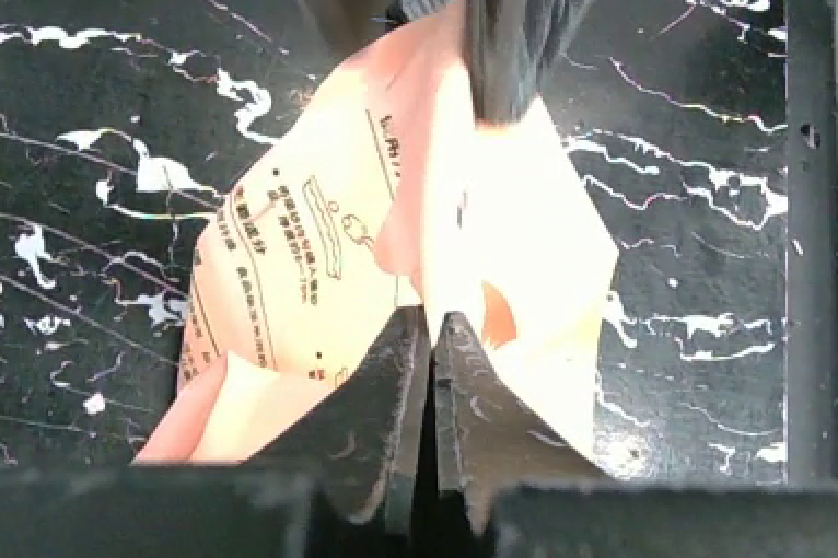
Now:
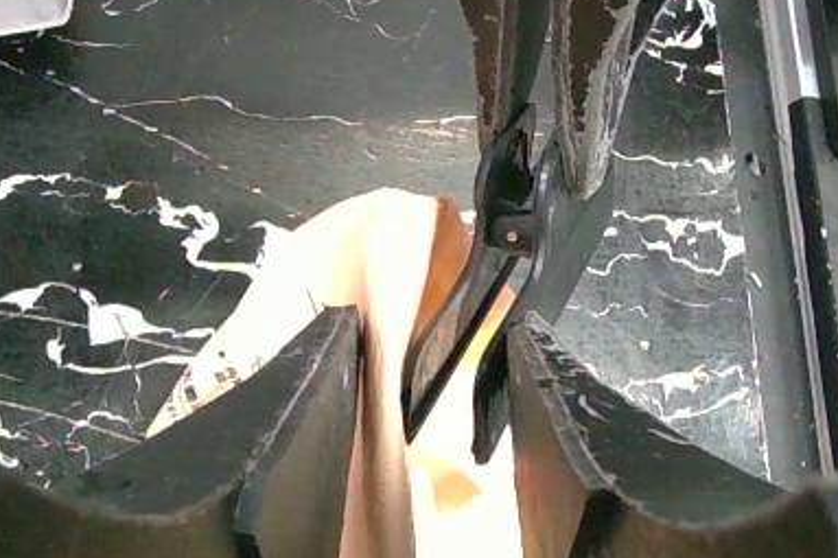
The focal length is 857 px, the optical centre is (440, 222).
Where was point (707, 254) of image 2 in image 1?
[749, 208]
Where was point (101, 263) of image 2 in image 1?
[157, 119]
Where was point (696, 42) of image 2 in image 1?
[763, 6]
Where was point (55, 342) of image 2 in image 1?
[105, 183]
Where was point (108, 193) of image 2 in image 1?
[173, 58]
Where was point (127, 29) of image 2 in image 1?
out of view
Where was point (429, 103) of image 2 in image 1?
hidden
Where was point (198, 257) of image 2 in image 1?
[247, 128]
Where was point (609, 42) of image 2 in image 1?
moved
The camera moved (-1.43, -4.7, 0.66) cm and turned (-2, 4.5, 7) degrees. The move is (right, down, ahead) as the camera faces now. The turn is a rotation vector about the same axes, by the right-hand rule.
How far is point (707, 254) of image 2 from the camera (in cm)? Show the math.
In image 1: (749, 208)
Lens distortion: small
Without the rotation = (749, 208) rotated by (2, -4.5, -7) degrees = (670, 146)
Shift in y = 146 − 254 = -108 px
Pixels from centre = 146 − 222 = -76 px
Depth = (focal length × move down − pixels from centre × move ahead) / shift = (857 × (-4.7) − (-76) × 0.66) / (-108) = (-4027.9 − (-50.16)) / (-108) = -3977.74 / (-108) = 36.8 cm
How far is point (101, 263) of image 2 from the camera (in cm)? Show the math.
In image 1: (157, 119)
Lens distortion: small
Without the rotation = (157, 119) rotated by (2, -4.5, -7) degrees = (66, 126)
Shift in y = 126 − 263 = -137 px
Pixels from centre = 126 − 222 = -96 px
Depth = (focal length × move down − pixels from centre × move ahead) / shift = (857 × (-4.7) − (-96) × 0.66) / (-137) = (-4027.9 − (-63.36)) / (-137) = -3964.54 / (-137) = 28.9 cm
